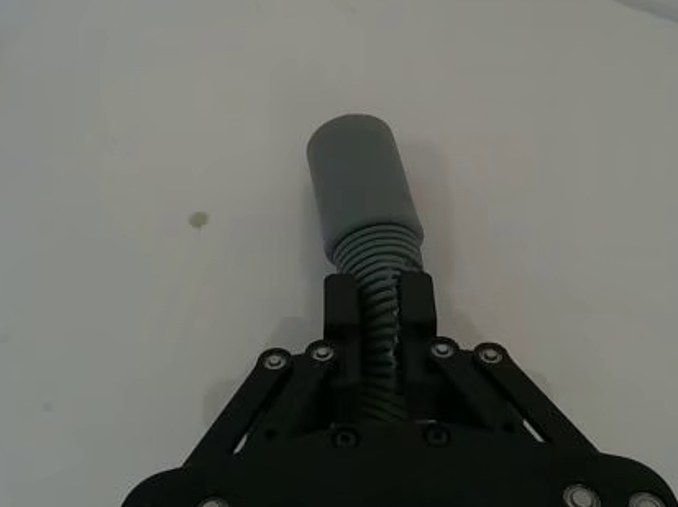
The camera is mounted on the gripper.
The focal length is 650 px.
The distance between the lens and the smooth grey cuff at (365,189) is 18 centimeters.
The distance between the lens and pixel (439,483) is 11 centimeters.
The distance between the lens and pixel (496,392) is 14 centimeters.
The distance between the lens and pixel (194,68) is 22 centimeters.
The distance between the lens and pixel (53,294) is 19 centimeters.
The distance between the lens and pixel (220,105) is 21 centimeters.
